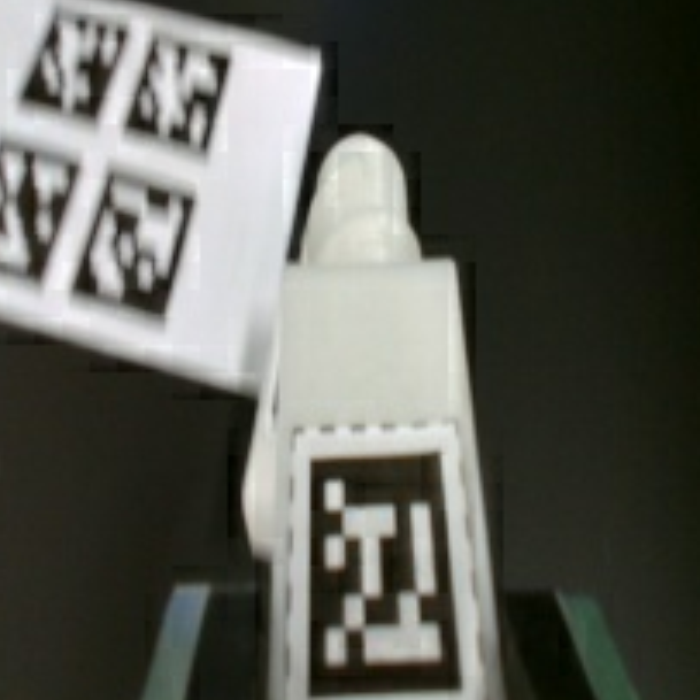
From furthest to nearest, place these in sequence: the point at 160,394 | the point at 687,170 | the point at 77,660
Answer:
1. the point at 687,170
2. the point at 160,394
3. the point at 77,660

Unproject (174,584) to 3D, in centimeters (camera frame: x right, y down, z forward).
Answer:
(-7.0, 5.3, 21.7)

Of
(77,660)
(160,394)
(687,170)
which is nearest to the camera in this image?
(77,660)

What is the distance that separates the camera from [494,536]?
22.8 cm

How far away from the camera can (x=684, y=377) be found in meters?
0.25

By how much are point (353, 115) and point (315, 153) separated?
0.084ft

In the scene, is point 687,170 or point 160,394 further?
point 687,170

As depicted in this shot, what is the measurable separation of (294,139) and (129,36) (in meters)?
0.10

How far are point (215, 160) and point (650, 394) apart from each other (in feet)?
0.72

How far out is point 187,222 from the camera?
0.27 metres

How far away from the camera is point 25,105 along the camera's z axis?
291 millimetres

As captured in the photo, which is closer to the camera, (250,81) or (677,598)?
(677,598)

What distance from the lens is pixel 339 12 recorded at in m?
0.32

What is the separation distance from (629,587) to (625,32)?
7.61 inches

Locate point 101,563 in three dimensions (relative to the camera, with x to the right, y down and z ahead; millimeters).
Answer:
(-100, 48, 219)

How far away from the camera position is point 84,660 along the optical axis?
0.681 ft

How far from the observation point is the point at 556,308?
10.36 inches

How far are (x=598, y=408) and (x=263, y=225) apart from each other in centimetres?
16.5

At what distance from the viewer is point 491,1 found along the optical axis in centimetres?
32.6

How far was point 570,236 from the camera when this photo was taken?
27.6 centimetres

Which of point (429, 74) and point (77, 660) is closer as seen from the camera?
point (77, 660)

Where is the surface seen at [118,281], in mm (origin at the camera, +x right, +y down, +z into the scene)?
(-110, -19, 259)

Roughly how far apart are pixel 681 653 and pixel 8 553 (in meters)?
0.27
